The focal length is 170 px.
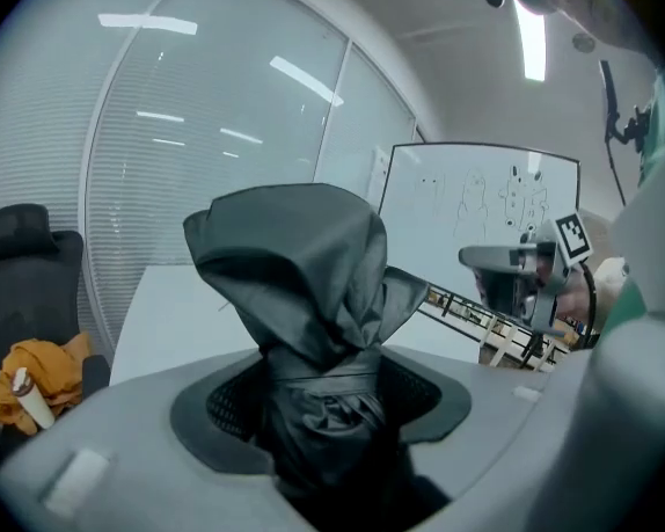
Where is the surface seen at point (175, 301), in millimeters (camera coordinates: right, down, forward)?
(-477, 113, 414)

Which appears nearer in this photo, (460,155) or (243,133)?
(243,133)

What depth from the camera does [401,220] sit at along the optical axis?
3.848 ft

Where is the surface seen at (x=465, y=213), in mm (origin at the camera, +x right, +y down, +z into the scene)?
(771, -297, 863)

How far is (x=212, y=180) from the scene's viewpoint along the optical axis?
0.62 m

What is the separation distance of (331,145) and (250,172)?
1.842ft

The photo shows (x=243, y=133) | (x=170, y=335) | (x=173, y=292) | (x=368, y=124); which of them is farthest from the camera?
(x=368, y=124)

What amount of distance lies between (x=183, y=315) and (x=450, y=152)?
153.2 cm

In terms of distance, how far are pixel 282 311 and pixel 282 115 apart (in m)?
1.04

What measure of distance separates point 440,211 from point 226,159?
1201mm

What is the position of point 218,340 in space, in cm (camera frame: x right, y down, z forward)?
(-27.1, 18.0, 35.3)

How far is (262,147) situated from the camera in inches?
28.08

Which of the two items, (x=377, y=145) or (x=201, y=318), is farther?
(x=377, y=145)

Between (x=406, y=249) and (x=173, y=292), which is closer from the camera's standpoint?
(x=173, y=292)

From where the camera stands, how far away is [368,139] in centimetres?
117.6

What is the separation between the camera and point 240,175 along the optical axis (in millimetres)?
699

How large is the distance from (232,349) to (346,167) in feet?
4.03

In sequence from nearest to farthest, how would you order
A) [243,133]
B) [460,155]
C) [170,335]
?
[170,335] → [243,133] → [460,155]

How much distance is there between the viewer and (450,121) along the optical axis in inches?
77.39

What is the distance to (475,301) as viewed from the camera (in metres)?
0.80

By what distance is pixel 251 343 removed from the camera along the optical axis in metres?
0.38

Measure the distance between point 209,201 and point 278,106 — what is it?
59.4cm

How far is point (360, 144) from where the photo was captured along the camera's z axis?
113.6 centimetres
